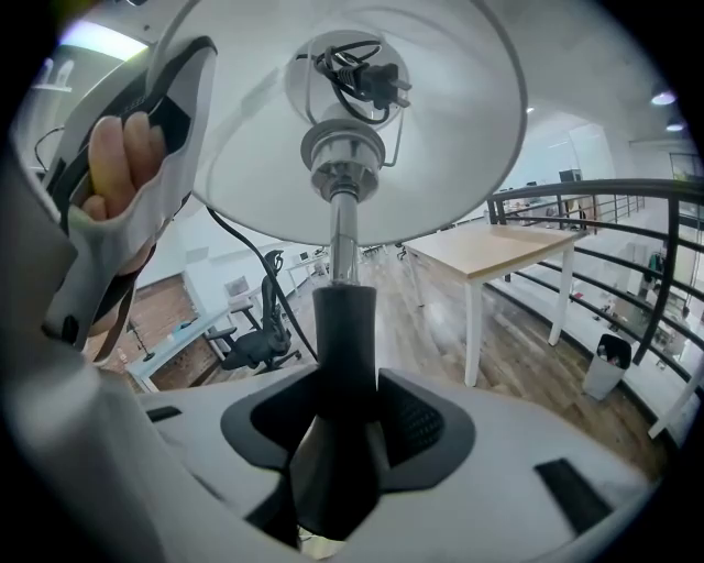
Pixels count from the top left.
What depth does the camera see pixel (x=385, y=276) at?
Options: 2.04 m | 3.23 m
3.23 m
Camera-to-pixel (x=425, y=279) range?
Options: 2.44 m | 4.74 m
2.44 m
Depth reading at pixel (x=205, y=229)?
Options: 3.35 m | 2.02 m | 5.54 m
2.02 m
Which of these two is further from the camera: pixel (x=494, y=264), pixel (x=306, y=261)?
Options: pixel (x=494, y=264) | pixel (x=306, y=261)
pixel (x=306, y=261)
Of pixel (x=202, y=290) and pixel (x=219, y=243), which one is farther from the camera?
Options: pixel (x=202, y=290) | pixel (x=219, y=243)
pixel (x=219, y=243)
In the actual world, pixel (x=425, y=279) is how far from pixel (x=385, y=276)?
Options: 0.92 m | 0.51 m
0.92 m
